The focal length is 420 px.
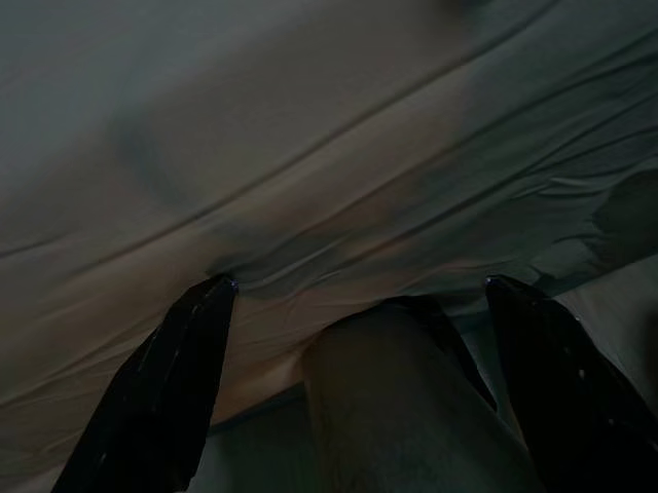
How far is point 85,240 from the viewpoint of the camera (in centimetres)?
8.5

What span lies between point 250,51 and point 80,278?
62 millimetres

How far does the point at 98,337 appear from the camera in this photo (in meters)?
0.111

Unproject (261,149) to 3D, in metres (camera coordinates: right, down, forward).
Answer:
(-0.013, -0.018, 0.079)

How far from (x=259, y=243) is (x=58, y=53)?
52 mm

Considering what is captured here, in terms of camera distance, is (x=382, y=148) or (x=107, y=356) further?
(x=107, y=356)

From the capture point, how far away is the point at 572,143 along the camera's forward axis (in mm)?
96

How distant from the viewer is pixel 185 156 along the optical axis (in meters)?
0.077

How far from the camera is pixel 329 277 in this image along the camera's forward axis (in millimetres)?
133

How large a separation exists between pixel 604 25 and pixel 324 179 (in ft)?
0.188

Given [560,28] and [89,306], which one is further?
[89,306]

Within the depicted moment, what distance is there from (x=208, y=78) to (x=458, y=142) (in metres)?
0.054

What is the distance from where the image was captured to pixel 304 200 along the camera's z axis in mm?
91

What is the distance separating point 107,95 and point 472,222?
9.0cm

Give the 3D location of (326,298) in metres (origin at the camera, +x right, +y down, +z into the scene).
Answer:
(-0.002, 0.018, 0.144)

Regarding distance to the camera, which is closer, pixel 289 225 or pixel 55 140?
pixel 55 140

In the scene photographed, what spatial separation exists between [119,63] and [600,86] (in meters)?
0.094

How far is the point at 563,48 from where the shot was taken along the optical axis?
2.99 inches

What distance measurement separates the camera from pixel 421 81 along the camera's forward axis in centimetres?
7.6

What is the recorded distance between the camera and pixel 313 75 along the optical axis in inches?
2.81

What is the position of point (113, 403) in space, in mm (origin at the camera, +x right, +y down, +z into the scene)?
(-35, 26, 67)
